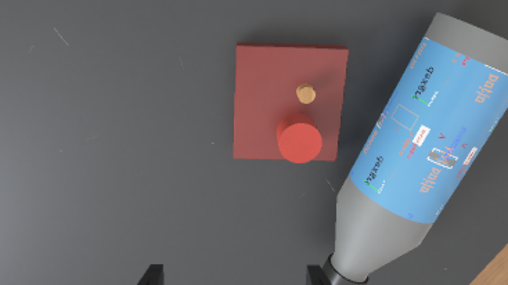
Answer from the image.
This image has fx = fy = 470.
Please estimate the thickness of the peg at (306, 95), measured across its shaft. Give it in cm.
1.0

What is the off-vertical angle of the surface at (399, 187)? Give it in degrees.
64

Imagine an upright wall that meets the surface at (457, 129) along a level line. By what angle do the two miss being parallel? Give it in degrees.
85

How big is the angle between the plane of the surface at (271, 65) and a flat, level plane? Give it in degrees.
0

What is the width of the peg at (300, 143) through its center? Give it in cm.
2.6

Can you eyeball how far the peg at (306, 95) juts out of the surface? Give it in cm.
0.9

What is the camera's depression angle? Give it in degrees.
67

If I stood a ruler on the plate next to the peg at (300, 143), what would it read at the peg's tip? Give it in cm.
1.7

